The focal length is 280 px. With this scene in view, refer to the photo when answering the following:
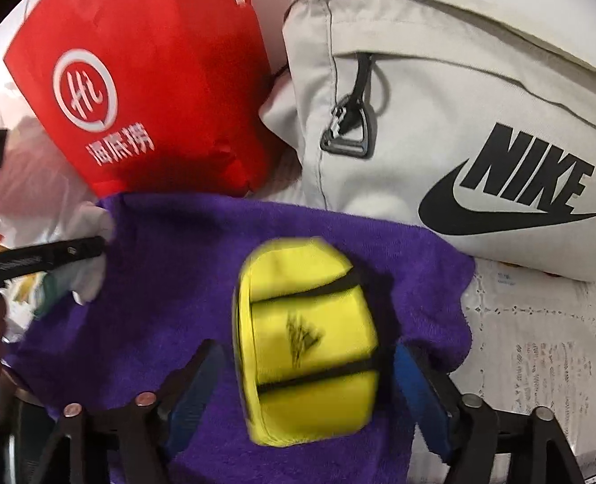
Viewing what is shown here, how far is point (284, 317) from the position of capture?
0.143m

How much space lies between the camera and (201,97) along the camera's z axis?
16.1 cm

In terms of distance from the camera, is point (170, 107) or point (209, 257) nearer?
point (170, 107)

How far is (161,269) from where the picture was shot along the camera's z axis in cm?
21.3

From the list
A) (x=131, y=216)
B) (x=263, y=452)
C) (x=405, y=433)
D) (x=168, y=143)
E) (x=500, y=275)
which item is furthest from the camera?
(x=131, y=216)

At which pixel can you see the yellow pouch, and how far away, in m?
[308,338], 0.134 m

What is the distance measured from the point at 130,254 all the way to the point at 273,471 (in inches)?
8.71

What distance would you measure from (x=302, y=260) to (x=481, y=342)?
0.125 meters

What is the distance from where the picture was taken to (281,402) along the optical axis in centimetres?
11.8

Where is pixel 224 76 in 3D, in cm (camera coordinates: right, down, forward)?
(-5.3, -12.0, 16.7)

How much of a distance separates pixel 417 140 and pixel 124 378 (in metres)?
0.250

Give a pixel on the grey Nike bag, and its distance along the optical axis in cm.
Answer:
(460,115), 11.5 cm

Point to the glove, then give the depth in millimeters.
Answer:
[89, 276], 186 millimeters

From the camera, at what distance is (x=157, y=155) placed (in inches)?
8.04

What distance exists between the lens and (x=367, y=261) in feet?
0.526

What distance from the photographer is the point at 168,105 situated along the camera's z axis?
0.164 meters

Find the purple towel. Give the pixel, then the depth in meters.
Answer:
(169,289), 0.200 meters

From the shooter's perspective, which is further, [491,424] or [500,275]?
[500,275]

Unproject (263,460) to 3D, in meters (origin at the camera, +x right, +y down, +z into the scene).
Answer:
(-0.021, 0.119, 0.116)

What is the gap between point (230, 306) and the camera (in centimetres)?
17.9

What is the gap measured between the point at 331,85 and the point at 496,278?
0.171 metres

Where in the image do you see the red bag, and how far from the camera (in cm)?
(147, 79), 14.6 cm
